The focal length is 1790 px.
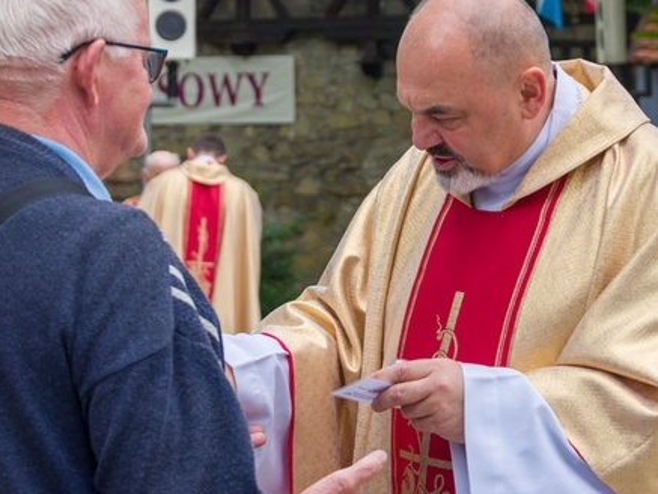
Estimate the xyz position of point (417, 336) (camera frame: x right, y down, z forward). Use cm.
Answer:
(16, 16, 326)

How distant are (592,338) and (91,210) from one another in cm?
111

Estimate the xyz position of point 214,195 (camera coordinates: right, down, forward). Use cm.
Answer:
(-74, -34, 1160)

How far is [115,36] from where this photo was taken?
218 centimetres

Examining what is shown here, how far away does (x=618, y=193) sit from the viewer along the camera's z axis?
120 inches

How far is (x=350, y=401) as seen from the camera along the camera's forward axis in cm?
338

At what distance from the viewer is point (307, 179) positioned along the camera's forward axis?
64.3ft

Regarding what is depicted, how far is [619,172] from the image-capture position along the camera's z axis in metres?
3.07

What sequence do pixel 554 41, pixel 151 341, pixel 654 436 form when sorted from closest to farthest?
pixel 151 341 → pixel 654 436 → pixel 554 41

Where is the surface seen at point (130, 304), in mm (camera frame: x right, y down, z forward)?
(-223, 65, 2017)

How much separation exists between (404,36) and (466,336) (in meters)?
0.55

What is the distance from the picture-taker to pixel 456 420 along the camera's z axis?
2.85 meters

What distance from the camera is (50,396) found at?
2.03m

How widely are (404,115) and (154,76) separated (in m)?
16.8

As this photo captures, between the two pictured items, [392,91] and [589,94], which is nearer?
[589,94]

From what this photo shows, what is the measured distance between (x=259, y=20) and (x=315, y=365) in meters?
16.2

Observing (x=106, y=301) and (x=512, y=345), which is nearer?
(x=106, y=301)

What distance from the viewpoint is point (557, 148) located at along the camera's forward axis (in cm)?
312

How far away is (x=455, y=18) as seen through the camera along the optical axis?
299 centimetres

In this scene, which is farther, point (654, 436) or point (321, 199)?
point (321, 199)

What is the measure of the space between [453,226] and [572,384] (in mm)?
554

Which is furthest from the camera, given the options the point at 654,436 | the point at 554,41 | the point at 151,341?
the point at 554,41

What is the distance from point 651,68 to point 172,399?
19284 millimetres
